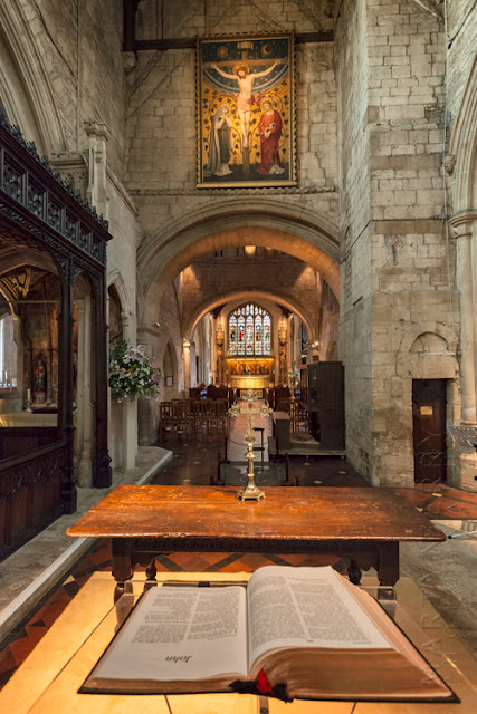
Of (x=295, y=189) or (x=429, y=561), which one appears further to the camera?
(x=295, y=189)

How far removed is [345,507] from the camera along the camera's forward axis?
2166 millimetres

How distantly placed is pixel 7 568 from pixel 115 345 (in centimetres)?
423

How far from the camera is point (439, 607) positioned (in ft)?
9.22

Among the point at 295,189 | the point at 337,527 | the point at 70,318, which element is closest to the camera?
the point at 337,527

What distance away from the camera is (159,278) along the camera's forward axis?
29.9 feet

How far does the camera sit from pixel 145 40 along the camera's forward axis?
8953 millimetres

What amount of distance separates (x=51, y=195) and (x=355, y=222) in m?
5.35

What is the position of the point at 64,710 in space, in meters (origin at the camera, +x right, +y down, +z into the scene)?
(-0.47, 0.94, 1.01)

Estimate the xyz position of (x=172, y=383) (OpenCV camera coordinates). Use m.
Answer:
(-2.48, 0.99, 14.21)

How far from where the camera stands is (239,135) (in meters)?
8.79

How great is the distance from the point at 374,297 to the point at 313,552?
16.8 ft

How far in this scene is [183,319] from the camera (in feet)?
53.6

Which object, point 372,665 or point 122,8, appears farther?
point 122,8

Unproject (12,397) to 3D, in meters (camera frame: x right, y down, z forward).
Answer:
(-5.75, 1.04, 9.63)

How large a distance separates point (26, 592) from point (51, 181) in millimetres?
3859

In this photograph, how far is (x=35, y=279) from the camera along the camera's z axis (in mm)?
9727

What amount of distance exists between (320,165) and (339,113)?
3.85 feet

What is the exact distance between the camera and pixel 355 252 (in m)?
7.32

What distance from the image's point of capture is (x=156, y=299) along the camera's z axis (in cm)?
952

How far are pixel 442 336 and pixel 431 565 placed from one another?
3.87 meters

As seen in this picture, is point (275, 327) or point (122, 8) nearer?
point (122, 8)

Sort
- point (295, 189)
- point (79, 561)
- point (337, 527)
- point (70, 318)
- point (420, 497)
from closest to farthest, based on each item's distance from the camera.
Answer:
point (337, 527) → point (79, 561) → point (70, 318) → point (420, 497) → point (295, 189)
